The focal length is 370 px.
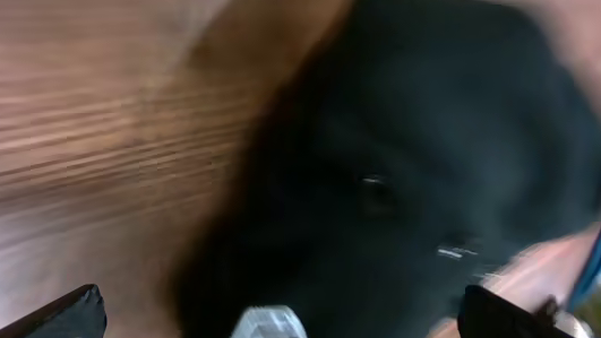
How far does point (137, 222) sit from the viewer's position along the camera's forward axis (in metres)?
0.122

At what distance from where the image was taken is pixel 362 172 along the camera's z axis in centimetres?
13.0

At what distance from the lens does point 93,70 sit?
0.099m

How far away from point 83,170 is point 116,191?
12 mm

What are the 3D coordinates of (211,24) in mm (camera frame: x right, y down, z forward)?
(-28, -45, 114)

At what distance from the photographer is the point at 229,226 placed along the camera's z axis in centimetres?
14.6

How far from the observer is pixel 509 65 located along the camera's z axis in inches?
5.51

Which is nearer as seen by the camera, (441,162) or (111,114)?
(111,114)

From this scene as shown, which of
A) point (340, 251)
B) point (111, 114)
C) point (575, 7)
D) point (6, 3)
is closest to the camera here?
point (6, 3)

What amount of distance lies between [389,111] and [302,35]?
0.139ft

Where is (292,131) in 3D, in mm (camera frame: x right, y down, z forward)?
(-3, -14, 143)

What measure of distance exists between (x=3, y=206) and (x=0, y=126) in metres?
0.023

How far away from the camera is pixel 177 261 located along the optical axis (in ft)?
0.450

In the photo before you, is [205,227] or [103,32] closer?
[103,32]

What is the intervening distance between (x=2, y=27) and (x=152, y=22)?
0.035m

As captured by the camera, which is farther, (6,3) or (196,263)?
(196,263)

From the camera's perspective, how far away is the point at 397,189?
0.423 feet

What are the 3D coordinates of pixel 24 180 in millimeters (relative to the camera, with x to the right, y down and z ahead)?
(-76, 3, 97)

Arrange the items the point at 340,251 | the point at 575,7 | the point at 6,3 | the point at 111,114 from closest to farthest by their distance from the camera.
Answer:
the point at 6,3, the point at 111,114, the point at 340,251, the point at 575,7

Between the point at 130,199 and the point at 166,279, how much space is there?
3.8cm

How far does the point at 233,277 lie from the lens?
0.446 ft

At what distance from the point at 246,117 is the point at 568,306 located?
2.568 feet

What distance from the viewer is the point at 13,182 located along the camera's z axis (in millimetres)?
96
